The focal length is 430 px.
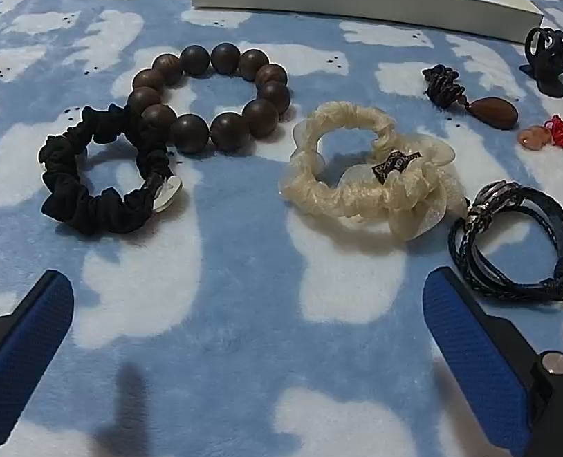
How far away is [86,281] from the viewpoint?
0.154m

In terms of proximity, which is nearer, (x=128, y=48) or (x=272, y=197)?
(x=272, y=197)

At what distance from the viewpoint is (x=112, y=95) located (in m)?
0.232

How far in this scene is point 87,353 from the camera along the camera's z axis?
136 millimetres

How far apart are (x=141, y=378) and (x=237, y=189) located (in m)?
0.095

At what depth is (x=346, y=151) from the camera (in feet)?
0.707

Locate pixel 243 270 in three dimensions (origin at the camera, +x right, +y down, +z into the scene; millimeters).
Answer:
(-14, 17, 166)

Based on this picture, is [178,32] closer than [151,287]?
No

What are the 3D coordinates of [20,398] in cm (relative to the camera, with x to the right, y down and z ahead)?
(-5.6, 4.1, 7.7)

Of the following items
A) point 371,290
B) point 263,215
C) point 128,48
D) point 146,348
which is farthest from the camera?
point 128,48

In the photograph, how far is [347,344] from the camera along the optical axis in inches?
5.84

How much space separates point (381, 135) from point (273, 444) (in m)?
0.141

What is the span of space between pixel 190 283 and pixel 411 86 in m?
0.194

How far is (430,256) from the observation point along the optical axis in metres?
0.176

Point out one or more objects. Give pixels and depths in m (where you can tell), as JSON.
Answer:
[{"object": "black scrunchie", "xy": [106, 173], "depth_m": 0.192}, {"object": "cream scrunchie", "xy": [373, 171]}, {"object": "black braided bracelet", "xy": [516, 243]}, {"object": "brown bead bracelet", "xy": [210, 104]}]

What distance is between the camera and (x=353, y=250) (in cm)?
17.6

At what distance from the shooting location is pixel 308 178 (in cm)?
17.7

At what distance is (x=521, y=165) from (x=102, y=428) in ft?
0.789
